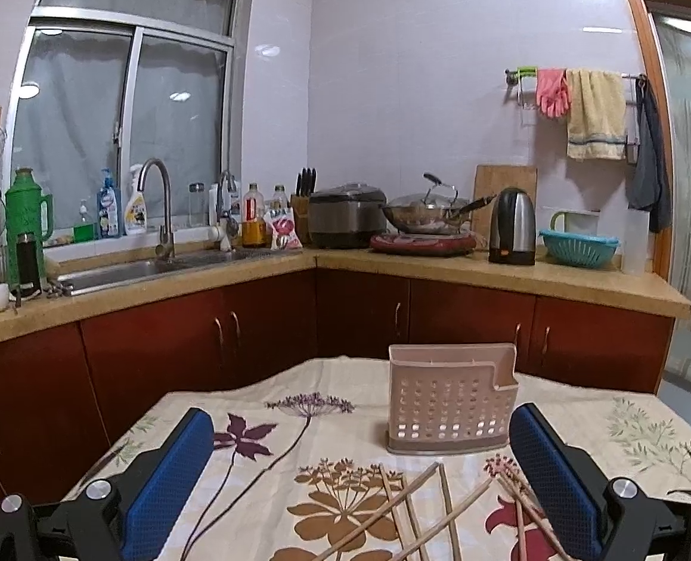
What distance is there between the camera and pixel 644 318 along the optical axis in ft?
2.149

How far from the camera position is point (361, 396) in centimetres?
68.4

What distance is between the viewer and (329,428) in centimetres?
55.4

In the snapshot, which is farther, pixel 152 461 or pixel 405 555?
pixel 405 555

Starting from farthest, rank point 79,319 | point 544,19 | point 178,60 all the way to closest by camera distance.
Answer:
point 178,60, point 544,19, point 79,319

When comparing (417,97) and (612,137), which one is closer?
(612,137)

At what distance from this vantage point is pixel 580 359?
2.535 ft

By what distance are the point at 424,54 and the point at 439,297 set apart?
1214 mm

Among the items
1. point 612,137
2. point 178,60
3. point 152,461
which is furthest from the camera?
point 178,60

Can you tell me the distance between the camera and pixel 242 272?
1.005 meters

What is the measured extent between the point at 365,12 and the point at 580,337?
1.860 metres

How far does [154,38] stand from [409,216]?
1.477 metres

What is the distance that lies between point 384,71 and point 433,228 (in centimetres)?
95.2

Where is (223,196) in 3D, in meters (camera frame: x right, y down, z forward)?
(-0.523, -0.365, 1.480)

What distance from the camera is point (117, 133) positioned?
124.1 centimetres

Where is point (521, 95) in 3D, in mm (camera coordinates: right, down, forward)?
(701, -772, 1229)

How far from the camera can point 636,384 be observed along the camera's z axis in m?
0.680

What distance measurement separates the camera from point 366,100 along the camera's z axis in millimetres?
1688

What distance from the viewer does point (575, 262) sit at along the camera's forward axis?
101.3 centimetres

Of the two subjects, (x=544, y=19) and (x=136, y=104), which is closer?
(x=544, y=19)

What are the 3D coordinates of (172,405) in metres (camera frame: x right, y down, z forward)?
(-0.332, 0.230, 0.610)

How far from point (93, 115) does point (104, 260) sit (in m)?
0.654

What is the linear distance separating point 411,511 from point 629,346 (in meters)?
0.710
